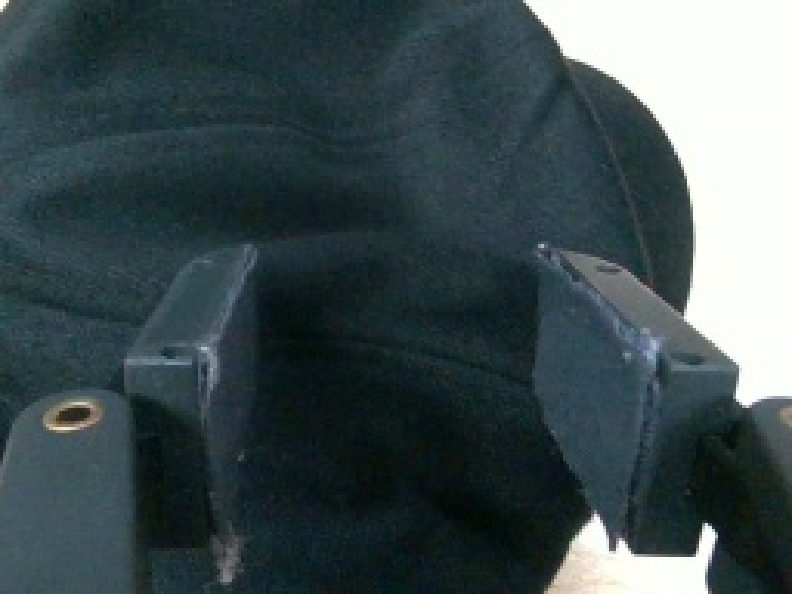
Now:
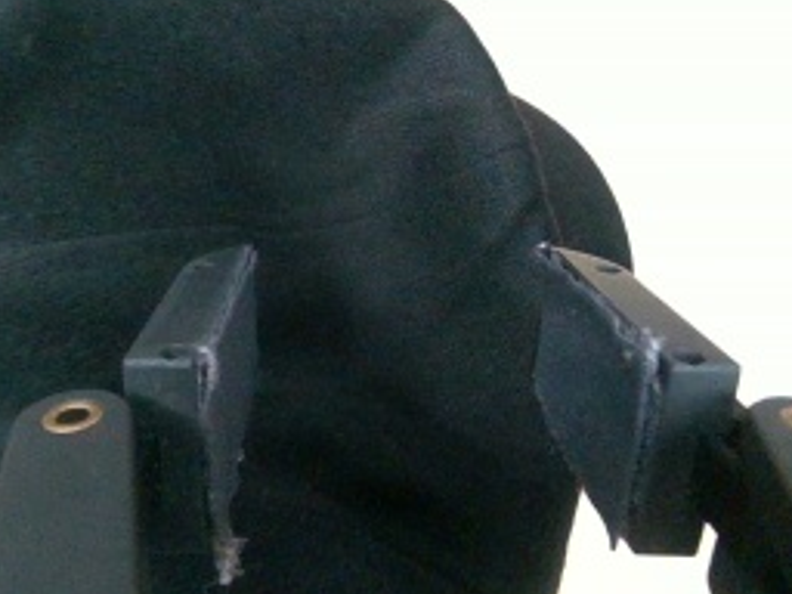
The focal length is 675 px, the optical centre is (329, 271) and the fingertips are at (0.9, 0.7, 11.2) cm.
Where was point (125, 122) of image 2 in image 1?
[194, 57]
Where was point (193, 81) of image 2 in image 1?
[247, 20]
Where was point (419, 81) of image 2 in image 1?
[442, 7]
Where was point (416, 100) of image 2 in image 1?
[441, 24]
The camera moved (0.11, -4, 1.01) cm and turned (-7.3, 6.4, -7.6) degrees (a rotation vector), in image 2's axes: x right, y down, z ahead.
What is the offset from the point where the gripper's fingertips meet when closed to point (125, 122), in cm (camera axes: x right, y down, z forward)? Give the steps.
In image 1: (194, 57)
Lens distortion: small
Without the rotation = (194, 57) rotated by (7.3, -6.4, 7.6) degrees = (142, -73)
Disparity in y = -73 - 122 = -195 px
Pixels from centre = -73 - 271 = -344 px
Depth = (focal length * move down - pixels from centre * move ahead) / disparity = (675 * (-4) - (-344) * 1.01) / (-195) = (-2700 - (-347.44)) / (-195) = -2352.56 / (-195) = 12.1 cm
Right of the camera = (x - centre x) * depth / focal length = (125 - 329) * 12.1 / 675 = -3.7 cm
Down from the camera = (y - centre y) * depth / focal length = (122 - 271) * 12.1 / 675 = -2.7 cm
From the fingertips = (right, down, depth) - fingertips = (-3.7, -2.7, 12.1) - (0.9, 0.7, 11.2) = (-4.6, -3.4, 0.9) cm
If I closed now, would that point be between the fingertips? no
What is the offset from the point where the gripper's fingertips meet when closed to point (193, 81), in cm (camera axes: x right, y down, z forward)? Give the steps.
In image 1: (247, 20)
Lens distortion: small
Without the rotation = (247, 20) rotated by (7.3, -6.4, 7.6) degrees = (205, -104)
Disparity in y = -104 - 81 = -185 px
Pixels from centre = -104 - 271 = -375 px
Depth = (focal length * move down - pixels from centre * move ahead) / disparity = (675 * (-4) - (-375) * 1.01) / (-185) = (-2700 - (-378.75)) / (-185) = -2321.25 / (-185) = 12.5 cm
Right of the camera = (x - centre x) * depth / focal length = (193 - 329) * 12.5 / 675 = -2.5 cm
Down from the camera = (y - centre y) * depth / focal length = (81 - 271) * 12.5 / 675 = -3.5 cm
From the fingertips = (right, down, depth) - fingertips = (-2.5, -3.5, 12.5) - (0.9, 0.7, 11.2) = (-3.4, -4.2, 1.3) cm
If I closed now, would that point be between the fingertips? no
